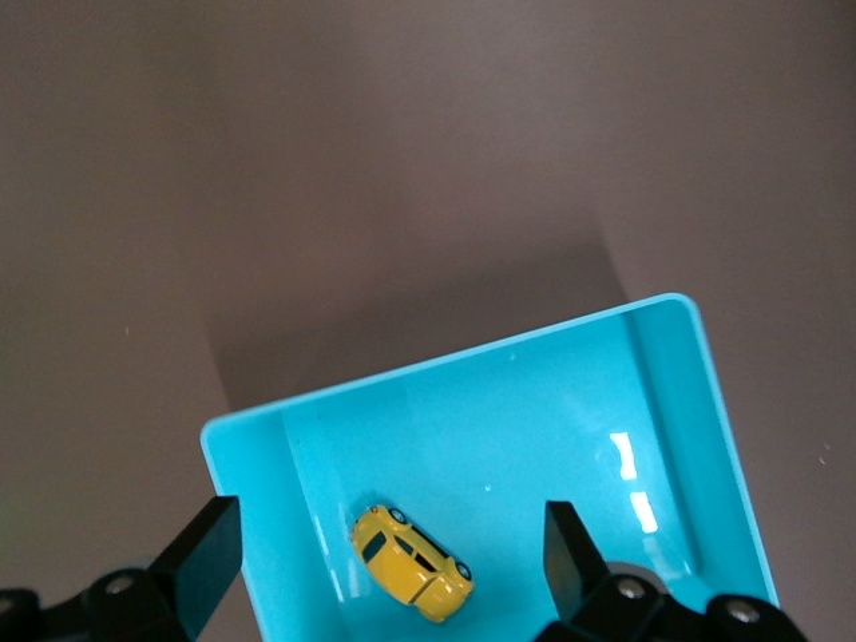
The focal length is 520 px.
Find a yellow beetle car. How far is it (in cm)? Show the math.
Pixel: (411, 563)
Opposite edges: (356, 522), (459, 608)
Size in pixels = √((459 − 356)² + (608 − 522)²) = 134 px
Physical size ≈ 10.5 cm
Distance = focal length × physical size ÷ size in pixels = 520 × 10.5 ÷ 134 = 40.7 cm
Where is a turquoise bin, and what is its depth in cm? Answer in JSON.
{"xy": [535, 428], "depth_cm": 41.9}
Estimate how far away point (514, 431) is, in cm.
42.1
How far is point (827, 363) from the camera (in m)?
0.394
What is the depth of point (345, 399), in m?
0.433
